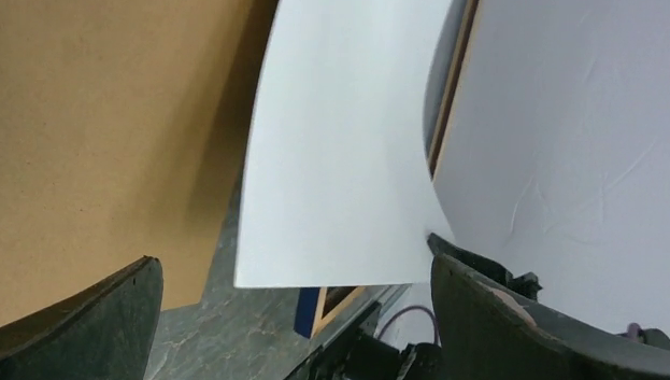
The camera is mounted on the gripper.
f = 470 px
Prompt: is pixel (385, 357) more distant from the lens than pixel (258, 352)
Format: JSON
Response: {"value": true}

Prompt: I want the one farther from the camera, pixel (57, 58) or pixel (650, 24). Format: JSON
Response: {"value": "pixel (650, 24)"}

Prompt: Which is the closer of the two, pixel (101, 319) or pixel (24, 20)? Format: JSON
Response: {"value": "pixel (101, 319)"}

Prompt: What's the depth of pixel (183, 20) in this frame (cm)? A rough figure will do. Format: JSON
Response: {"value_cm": 21}

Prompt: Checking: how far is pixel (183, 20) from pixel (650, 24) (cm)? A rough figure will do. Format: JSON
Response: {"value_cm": 69}

